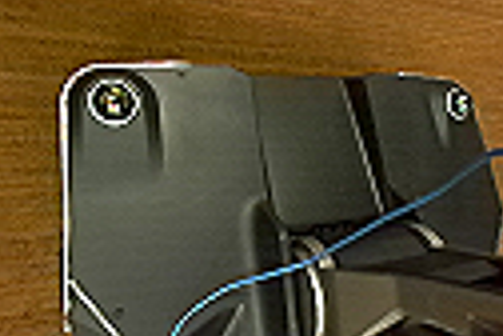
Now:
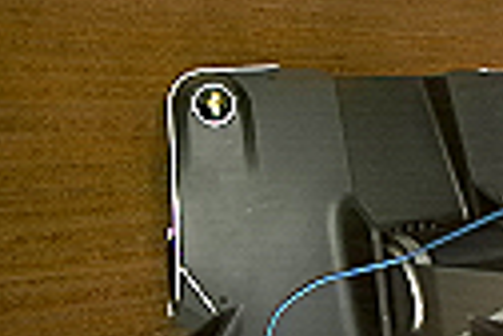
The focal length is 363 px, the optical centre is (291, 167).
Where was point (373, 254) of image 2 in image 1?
[281, 257]
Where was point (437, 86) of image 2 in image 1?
[357, 88]
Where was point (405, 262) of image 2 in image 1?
[309, 265]
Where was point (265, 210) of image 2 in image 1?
[170, 215]
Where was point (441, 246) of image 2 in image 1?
[345, 247]
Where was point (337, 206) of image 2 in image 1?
[249, 209]
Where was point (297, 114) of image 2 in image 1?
[209, 114]
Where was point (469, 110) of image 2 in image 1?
[386, 113]
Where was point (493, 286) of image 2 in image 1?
[382, 288]
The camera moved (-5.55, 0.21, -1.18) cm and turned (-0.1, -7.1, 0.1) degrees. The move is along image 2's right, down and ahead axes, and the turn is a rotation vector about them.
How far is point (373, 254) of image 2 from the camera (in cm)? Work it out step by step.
In image 1: (281, 257)
Lens distortion: small
With the camera's turn undone = (281, 257) rotated by (0.1, 7.1, -0.1) degrees = (326, 257)
Disparity in x = 326 - 373 = -47 px
Pixels from centre = 326 - 291 = 35 px
Depth = (focal length * move right - pixels from centre * move ahead) / disparity = (363 * (-5.55) - 35 * (-1.18)) / (-47) = (-2014.65 - (-41.3)) / (-47) = -1973.35 / (-47) = 42.0 cm
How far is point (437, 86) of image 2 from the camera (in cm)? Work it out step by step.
In image 1: (357, 88)
Lens distortion: small
With the camera's turn undone = (357, 88) rotated by (0.1, 7.1, -0.1) degrees = (405, 85)
Disparity in x = 405 - 437 = -32 px
Pixels from centre = 405 - 291 = 114 px
Depth = (focal length * move right - pixels from centre * move ahead) / disparity = (363 * (-5.55) - 114 * (-1.18)) / (-32) = (-2014.65 - (-134.52)) / (-32) = -1880.13 / (-32) = 58.8 cm
